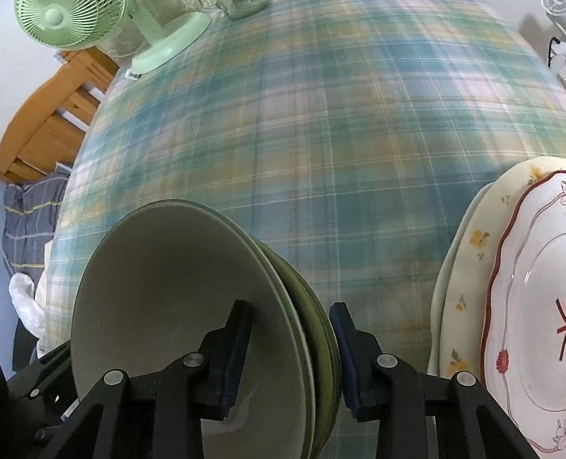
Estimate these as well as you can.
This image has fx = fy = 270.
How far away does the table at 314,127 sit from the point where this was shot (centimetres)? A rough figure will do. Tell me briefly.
21cm, roughly.
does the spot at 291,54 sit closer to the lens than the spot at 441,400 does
Nope.
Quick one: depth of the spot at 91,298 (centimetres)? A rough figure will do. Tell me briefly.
Maybe 11cm.
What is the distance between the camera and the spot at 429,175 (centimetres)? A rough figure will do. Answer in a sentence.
It's 17cm away.
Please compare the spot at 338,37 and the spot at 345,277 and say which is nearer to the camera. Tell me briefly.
Closer: the spot at 345,277
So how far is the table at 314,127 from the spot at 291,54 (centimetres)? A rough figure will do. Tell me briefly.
Looks like 12cm.
